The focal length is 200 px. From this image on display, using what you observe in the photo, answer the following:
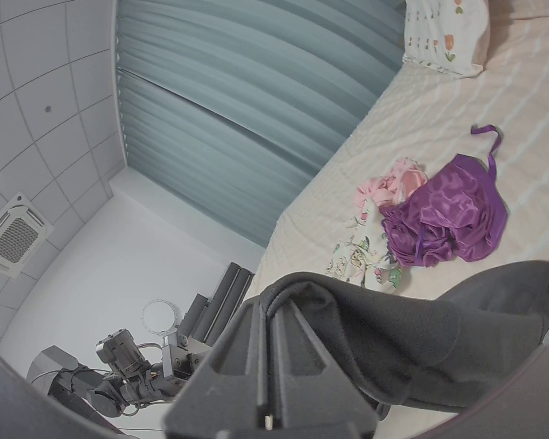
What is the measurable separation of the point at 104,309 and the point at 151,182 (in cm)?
207.9

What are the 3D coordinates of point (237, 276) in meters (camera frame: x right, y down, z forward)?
(-0.532, 0.853, 2.916)

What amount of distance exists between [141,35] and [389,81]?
2232 millimetres

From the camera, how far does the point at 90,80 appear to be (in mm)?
1298

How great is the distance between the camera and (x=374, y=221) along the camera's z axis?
398 mm

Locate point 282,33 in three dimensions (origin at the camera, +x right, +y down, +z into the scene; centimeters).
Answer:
(7.5, -126.5, 103.0)

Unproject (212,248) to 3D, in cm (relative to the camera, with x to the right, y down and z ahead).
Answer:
(-91.7, 44.6, 292.7)

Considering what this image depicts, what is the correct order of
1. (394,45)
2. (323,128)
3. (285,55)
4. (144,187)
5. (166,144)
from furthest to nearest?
(144,187), (166,144), (323,128), (285,55), (394,45)

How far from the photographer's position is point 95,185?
7.633 feet

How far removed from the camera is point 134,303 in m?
2.407

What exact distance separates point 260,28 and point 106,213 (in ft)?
11.281

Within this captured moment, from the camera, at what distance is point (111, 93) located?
1.693 m

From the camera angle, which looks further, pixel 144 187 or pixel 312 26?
pixel 144 187

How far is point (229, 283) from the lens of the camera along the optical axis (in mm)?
2832

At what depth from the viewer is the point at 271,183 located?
2.169 m

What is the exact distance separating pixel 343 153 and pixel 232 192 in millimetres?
1658

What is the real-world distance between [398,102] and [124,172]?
3.692 meters

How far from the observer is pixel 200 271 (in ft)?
9.796

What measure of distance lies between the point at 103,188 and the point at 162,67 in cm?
226.7

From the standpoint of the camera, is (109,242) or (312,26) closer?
(312,26)

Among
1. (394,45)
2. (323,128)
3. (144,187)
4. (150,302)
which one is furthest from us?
(144,187)

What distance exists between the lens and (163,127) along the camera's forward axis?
6.588 feet

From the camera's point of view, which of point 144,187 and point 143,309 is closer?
point 143,309
